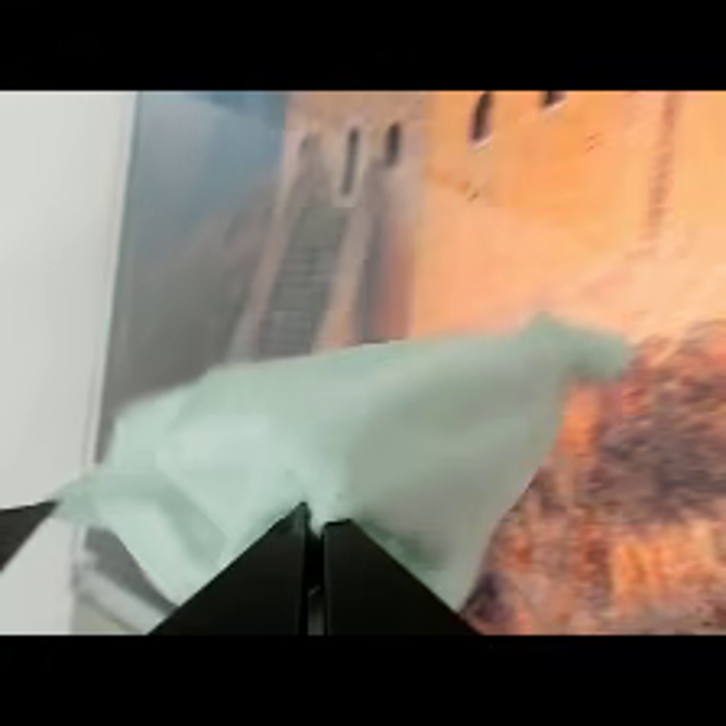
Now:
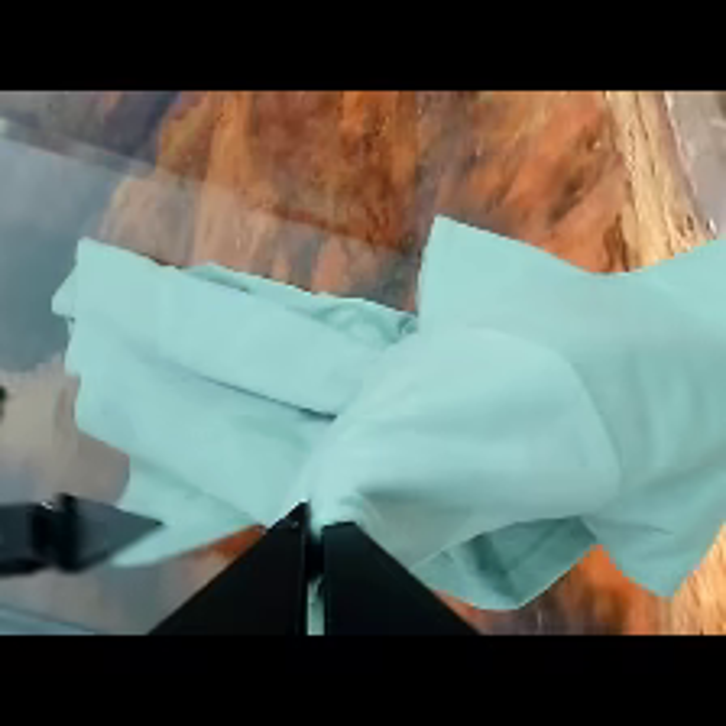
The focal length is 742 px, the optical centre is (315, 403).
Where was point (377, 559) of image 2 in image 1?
on the gripper
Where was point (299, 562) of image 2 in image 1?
on the gripper
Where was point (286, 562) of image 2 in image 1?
on the gripper
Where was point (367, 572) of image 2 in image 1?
on the gripper
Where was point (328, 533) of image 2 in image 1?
on the gripper
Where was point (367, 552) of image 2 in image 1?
on the gripper
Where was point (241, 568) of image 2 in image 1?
on the gripper
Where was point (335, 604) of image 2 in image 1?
on the gripper
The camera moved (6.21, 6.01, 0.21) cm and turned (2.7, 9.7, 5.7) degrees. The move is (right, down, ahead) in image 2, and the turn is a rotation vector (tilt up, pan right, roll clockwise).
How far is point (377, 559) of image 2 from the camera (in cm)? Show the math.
Same point in image 1: it moves with the camera, so can't triangulate
Depth by eye ≈ 15.6 cm
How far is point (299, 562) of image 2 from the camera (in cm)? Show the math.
Same point in image 1: it moves with the camera, so can't triangulate
Depth by eye ≈ 15.8 cm
